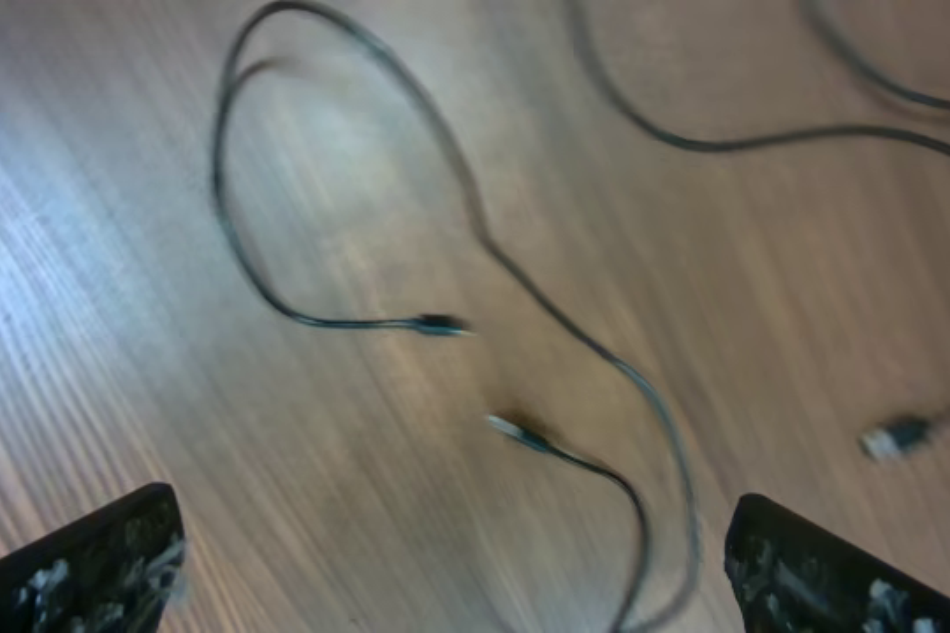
<question>gripper pushed 30 cm where it points... still short of the small plug @ (896, 436)? True or false?</question>
<answer>false</answer>
<question>Does the small plug @ (896, 436) appear on the left or right relative to the tool tip?</question>
<answer>right</answer>
